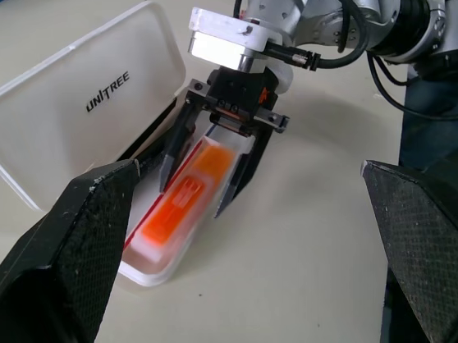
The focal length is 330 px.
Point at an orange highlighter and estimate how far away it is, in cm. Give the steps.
Pixel: (175, 216)
Endpoints: (168, 189), (202, 214)
Size in the image = sqrt((202 - 168)**2 + (214 - 189)**2) = 42 px
Physical size ~ 3.4 cm
Depth = focal length * physical size / size in the image = 330 * 3.4 / 42 = 26.7 cm
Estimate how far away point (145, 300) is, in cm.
22.4
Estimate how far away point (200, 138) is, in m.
0.31
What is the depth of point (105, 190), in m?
0.07
